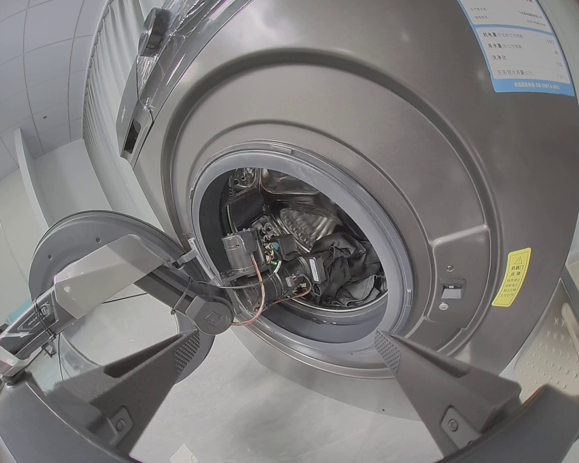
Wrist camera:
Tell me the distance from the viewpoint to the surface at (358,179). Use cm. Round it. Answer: The surface at (358,179) sits about 13 centimetres away.
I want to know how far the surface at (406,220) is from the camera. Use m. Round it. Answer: Looks like 0.12 metres.
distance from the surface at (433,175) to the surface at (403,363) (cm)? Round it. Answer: Straight line: 10 centimetres.
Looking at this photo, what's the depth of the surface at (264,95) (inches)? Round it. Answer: 5 inches from the camera.
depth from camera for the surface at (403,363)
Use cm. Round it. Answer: It's roughly 7 centimetres from the lens.
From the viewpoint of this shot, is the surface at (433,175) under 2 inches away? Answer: no
